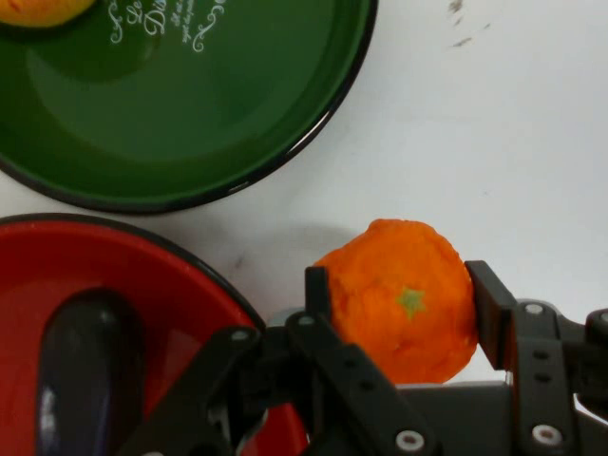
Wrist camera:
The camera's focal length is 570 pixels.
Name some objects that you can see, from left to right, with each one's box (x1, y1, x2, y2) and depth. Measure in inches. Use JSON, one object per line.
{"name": "green plate", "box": [0, 0, 377, 213], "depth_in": 11.6}
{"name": "red plate", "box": [0, 215, 307, 456], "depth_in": 10.5}
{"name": "dark purple eggplant", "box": [35, 289, 144, 456], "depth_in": 9.2}
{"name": "yellow orange fruit", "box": [316, 219, 477, 384], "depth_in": 6.8}

